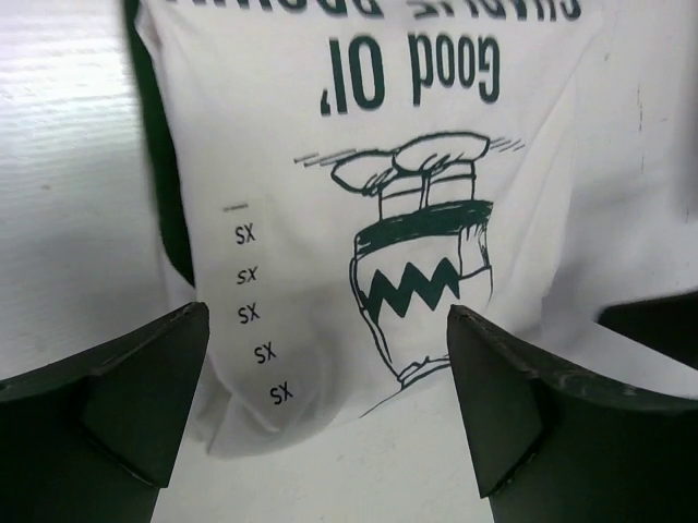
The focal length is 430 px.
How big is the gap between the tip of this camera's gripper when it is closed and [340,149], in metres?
0.070

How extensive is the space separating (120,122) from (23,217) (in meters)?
0.053

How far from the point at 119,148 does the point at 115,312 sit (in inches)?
2.79

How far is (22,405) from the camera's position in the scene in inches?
2.57

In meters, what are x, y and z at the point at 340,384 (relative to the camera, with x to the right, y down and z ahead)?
(0.000, 0.056, 0.201)

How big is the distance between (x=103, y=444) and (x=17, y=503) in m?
0.019

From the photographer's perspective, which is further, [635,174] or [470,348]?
[635,174]

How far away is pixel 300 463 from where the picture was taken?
259 mm

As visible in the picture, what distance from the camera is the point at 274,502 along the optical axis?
0.257 metres

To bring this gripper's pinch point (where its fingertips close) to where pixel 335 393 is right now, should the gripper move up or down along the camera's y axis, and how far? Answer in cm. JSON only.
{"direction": "down", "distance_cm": 4.4}

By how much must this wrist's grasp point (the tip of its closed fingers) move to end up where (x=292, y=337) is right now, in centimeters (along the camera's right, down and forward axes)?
(-1.6, 1.5, 4.2)

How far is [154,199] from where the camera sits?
185 mm

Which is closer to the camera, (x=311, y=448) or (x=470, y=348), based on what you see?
(x=470, y=348)

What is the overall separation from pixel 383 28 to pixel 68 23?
120 millimetres

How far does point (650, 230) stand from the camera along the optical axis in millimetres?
377

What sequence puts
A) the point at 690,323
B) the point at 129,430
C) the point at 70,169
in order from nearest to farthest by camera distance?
1. the point at 129,430
2. the point at 70,169
3. the point at 690,323

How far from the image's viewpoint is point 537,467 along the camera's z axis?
0.080 m

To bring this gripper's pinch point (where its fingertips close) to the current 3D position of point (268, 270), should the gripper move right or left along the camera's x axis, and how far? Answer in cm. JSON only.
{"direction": "left", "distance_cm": 2.5}

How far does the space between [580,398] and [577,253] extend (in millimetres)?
305

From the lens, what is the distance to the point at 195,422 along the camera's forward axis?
22.0cm

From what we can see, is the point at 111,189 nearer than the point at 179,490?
Yes

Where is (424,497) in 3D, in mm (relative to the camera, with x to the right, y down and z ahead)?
(64, 175, 321)

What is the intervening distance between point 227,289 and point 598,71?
0.965 ft

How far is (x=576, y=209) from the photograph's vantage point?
1.055ft

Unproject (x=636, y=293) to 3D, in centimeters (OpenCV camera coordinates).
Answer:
(27.3, 2.6, 39.1)

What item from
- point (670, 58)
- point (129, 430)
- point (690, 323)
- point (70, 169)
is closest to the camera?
point (129, 430)

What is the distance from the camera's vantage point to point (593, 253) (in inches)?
13.57
